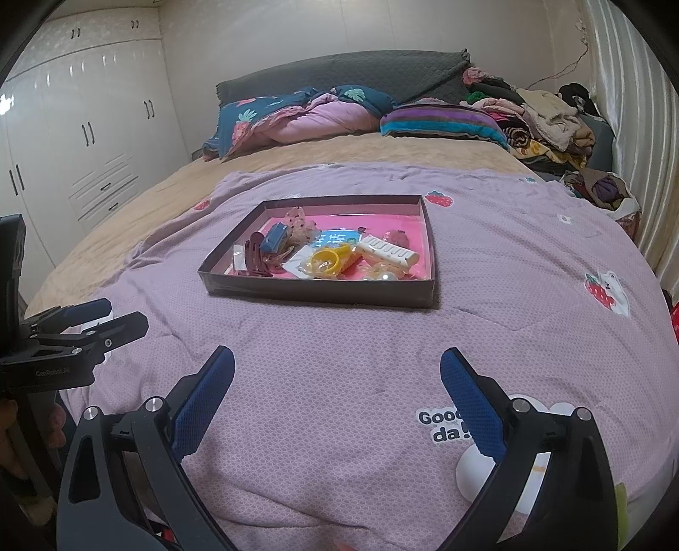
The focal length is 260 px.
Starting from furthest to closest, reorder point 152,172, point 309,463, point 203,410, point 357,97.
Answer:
point 152,172
point 357,97
point 309,463
point 203,410

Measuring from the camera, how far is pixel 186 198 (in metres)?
0.795

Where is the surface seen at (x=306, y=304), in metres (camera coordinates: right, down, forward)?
(-0.035, 0.031, 0.301)

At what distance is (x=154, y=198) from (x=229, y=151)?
19.94 inches

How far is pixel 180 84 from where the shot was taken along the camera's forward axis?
6.005 ft

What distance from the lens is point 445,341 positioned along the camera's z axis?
23.0cm

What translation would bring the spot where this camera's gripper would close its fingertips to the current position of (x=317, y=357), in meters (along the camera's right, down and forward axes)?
(-0.020, 0.039, 0.112)

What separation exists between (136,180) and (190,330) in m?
2.505

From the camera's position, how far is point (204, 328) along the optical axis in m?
0.286

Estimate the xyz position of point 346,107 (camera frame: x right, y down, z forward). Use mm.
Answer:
(47, -885, 1143)

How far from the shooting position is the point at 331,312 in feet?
0.935

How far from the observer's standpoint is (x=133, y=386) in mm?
221

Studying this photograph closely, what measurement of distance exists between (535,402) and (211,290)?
1.326ft

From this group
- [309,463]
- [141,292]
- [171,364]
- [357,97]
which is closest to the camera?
[309,463]

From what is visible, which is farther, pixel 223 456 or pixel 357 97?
pixel 357 97

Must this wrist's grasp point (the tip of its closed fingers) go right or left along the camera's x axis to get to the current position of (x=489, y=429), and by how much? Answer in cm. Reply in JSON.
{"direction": "right", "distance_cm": 4.8}

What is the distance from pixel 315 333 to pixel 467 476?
7.79 inches

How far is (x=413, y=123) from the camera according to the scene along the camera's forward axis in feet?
3.330

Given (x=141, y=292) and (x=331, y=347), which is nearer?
(x=331, y=347)

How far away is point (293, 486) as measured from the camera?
14.7 cm

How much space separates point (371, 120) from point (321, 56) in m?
1.170

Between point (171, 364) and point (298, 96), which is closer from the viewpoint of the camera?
point (171, 364)

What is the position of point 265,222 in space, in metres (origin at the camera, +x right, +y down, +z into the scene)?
(-0.141, -0.109, 0.489)

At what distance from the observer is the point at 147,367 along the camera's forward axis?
240 mm

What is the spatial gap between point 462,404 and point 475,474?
0.122 metres

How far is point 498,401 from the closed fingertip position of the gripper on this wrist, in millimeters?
81

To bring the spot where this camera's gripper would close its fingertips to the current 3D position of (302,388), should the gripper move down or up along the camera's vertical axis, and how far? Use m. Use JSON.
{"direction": "down", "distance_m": 0.062}
